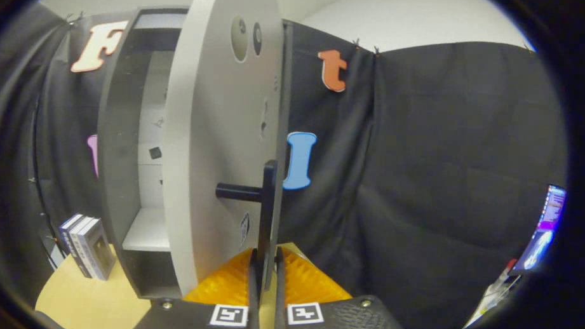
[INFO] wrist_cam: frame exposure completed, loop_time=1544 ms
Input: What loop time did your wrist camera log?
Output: The logged loop time was 1544 ms.
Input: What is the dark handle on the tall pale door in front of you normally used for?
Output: It is normally used for pulling the door open or pushing it closed.
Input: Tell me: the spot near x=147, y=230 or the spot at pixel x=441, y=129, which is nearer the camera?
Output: The spot near x=147, y=230 sits closer.
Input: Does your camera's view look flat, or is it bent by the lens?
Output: It is bent by a wide-angle, fisheye-style lens, with dark rounded corners.
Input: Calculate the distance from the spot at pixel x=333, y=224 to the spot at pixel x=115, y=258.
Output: Approximately 125.0 cm.
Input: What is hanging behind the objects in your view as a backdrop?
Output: Black fabric curtains.
